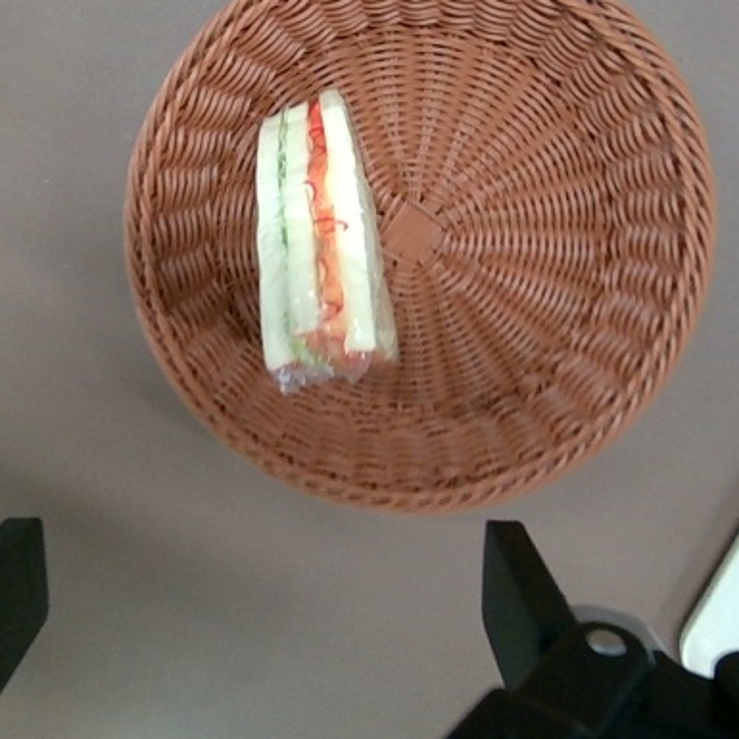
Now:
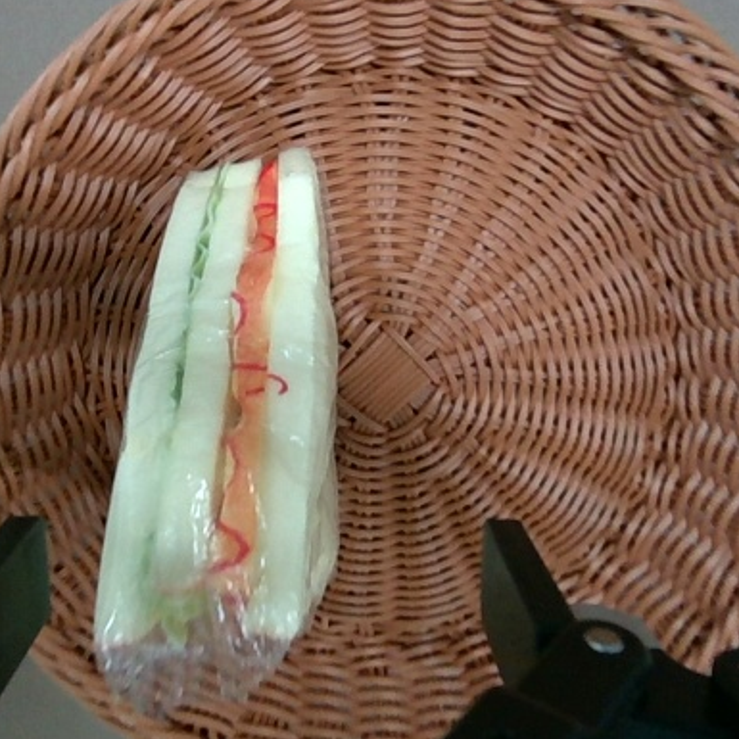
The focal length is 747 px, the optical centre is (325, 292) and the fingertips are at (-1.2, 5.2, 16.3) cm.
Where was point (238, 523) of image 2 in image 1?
[333, 296]
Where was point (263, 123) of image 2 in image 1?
[305, 79]
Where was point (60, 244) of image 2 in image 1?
[191, 178]
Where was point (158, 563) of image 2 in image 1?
[293, 323]
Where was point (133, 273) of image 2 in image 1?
[236, 193]
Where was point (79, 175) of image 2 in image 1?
[197, 132]
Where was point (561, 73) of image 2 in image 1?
[489, 10]
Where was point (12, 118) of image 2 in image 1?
[156, 100]
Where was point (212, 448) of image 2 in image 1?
[311, 262]
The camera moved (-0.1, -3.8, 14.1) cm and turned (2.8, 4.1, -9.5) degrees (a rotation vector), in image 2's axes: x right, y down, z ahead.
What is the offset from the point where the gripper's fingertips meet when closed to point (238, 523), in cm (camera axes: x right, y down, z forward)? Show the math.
Same point in image 1: (333, 296)
Lens distortion: small
With the camera's turn undone = (333, 296) rotated by (-2.8, -4.1, 9.5) degrees = (276, 329)
Shift in y = 329 − 523 = -194 px
Pixels from centre = 329 − 292 = 37 px
Depth = (focal length × move down − pixels from centre × move ahead) ÷ shift = (747 × (-3.8) − 37 × 14.1) ÷ (-194) = (-2838.6 − 521.7) ÷ (-194) = -3360.3 ÷ (-194) = 17.3 cm
Right of the camera = (x − centre x) × depth ÷ focal length = (238 − 325) × 17.3 ÷ 747 = -2.0 cm
Down from the camera = (y − centre y) × depth ÷ focal length = (523 − 292) × 17.3 ÷ 747 = 5.3 cm
From the fingertips = (right, down, depth) − fingertips = (-2.0, 5.3, 17.3) − (-1.2, 5.2, 16.3) = (-0.8, 0.1, 1.0) cm
Would the fingertips close on that exact spot? maybe
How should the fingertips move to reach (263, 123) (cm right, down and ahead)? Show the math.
Same point in image 1: (305, 79)
Lens distortion: small, but the point shifts too little to triangulate reliably
Depth ≈ 26.2 cm
Right of the camera = (x − centre x) × depth ÷ focal length = (263 − 325) × 26.2 ÷ 747 = -2.2 cm
Down from the camera = (y − centre y) × depth ÷ focal length = (123 − 292) × 26.2 ÷ 747 = -5.9 cm
From the fingertips = (right, down, depth) − fingertips = (-2.2, -5.9, 26.2) − (-1.2, 5.2, 16.3) = (-1.0, -11.1, 9.9) cm
Would the fingertips close on that exact spot? no
